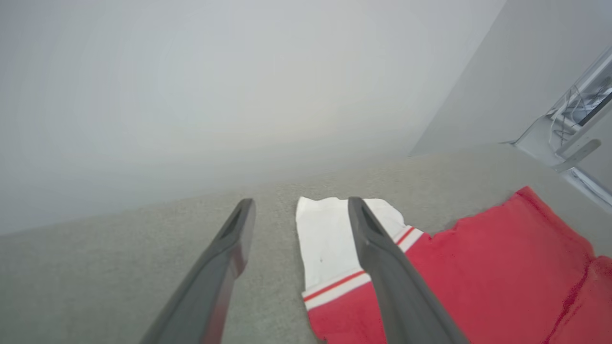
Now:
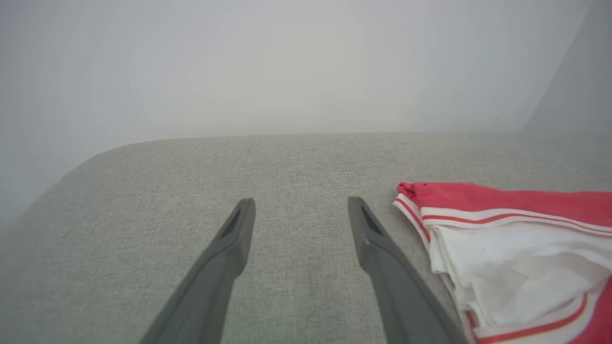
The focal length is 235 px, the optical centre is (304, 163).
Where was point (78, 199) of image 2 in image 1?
out of view
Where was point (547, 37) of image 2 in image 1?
[472, 70]
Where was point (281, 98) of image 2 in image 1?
[188, 130]
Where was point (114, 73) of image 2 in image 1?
out of view
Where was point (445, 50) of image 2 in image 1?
[382, 80]
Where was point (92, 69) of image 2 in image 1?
out of view
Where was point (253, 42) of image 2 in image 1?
[135, 60]
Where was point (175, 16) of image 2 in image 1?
out of view
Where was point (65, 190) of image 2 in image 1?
out of view
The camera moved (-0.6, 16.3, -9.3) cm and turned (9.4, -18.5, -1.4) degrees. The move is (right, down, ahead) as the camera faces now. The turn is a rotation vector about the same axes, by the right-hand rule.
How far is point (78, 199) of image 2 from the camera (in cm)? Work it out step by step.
Same point in image 1: out of view, so can't triangulate
Depth ≈ 26.1 cm
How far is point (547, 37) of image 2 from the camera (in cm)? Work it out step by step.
Same point in image 1: (472, 70)
Lens distortion: too large to triangulate
Depth ≈ 50.9 cm
